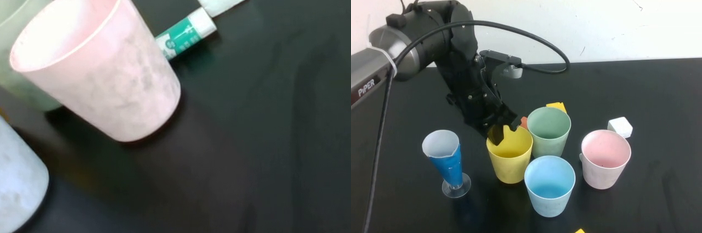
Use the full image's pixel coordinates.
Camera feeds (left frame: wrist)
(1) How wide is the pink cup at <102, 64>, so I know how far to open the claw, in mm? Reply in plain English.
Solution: In reality, the pink cup at <102, 64> is 60 millimetres wide.
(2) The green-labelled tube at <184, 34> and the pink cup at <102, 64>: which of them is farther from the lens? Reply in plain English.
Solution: Checking the green-labelled tube at <184, 34> against the pink cup at <102, 64>, the farther from the camera turns out to be the green-labelled tube.
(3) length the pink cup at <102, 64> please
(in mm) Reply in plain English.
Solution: The maximum extent of the pink cup at <102, 64> is roughly 95 millimetres.
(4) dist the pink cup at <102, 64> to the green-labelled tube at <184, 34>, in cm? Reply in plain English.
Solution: The pink cup at <102, 64> and the green-labelled tube at <184, 34> sit about 8.6 centimetres from each other.
